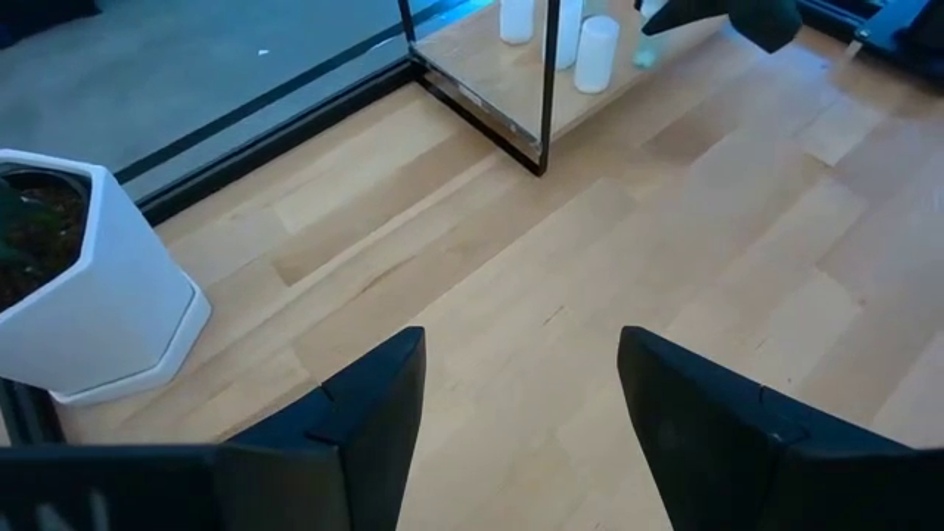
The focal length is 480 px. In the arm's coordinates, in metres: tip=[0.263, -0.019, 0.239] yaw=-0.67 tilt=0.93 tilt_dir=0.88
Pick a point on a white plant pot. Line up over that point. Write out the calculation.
White plant pot: at (89, 288)
Where the gripper would land: (480, 501)
Error right in the picture ≈ -0.234 m
Error up in the picture ≈ 0.097 m
Picture right, in the arm's axes = (cos(yaw), sin(yaw)) = (cos(-0.67), sin(-0.67)) = (0.784, -0.621)
Picture up, in the arm's axes = (-sin(yaw), cos(yaw)) = (0.621, 0.784)
Move = error right * picture right + error up * picture up = -0.234 * (0.784, -0.621) + 0.097 * (0.621, 0.784) = (-0.123, 0.221) m
Target = tip + move = (0.263, -0.019) + (-0.123, 0.221) = (0.140, 0.202) m
Distance to move = sqrt((-0.123)^2 + 0.221^2) = 0.253 m
Lined up to begin with (within 0.02 m)? 0.253 >= 0.02, so no
